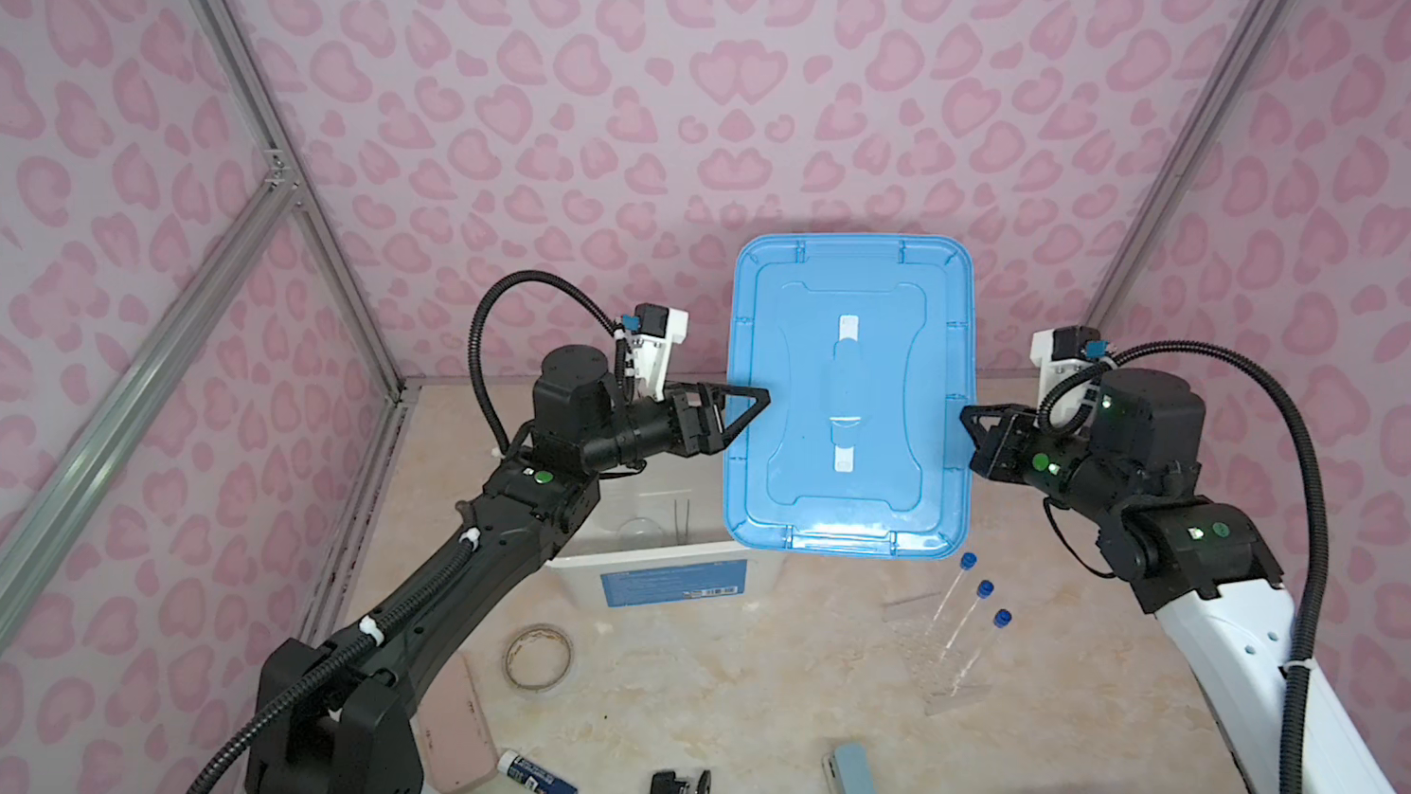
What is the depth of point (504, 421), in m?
0.627
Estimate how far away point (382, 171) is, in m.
0.976
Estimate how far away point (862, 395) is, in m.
0.730
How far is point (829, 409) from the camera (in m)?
0.729
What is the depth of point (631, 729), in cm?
86.1
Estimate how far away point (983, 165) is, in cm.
97.9
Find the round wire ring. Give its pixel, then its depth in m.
(538, 657), 0.921 m
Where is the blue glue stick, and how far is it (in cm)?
(510, 763), 81.1 cm
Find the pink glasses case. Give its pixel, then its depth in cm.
(454, 725), 83.5 cm
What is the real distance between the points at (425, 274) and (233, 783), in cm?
73.0
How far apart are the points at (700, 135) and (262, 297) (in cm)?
61.6
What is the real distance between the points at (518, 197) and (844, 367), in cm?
55.6
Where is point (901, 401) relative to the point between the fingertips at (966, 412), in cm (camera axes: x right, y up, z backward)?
-6.4, 1.2, -0.8
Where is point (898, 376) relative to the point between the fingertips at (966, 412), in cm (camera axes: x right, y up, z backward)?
-6.5, 3.8, -1.5
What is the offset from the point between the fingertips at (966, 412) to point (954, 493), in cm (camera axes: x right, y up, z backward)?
-1.2, -8.2, -0.1
